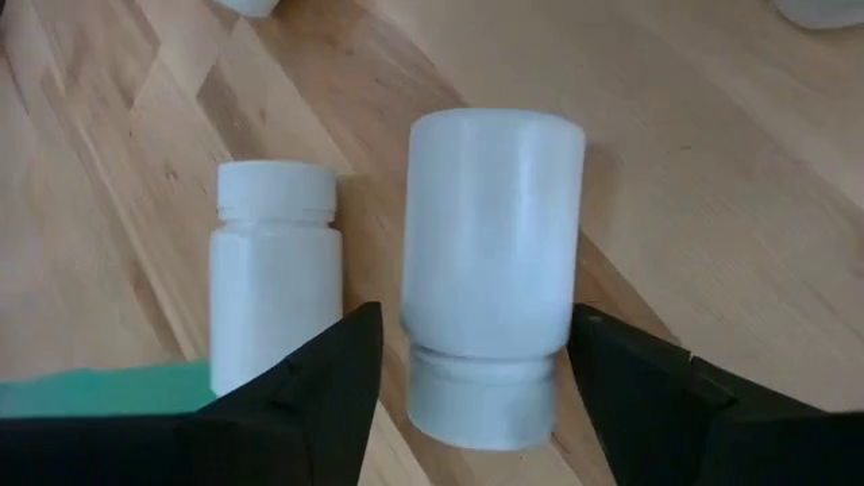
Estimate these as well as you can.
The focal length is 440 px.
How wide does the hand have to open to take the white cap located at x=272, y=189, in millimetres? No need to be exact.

16 mm

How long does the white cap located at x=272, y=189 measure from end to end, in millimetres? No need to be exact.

35 mm

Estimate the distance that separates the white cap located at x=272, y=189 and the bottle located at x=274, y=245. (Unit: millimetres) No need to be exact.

16 mm

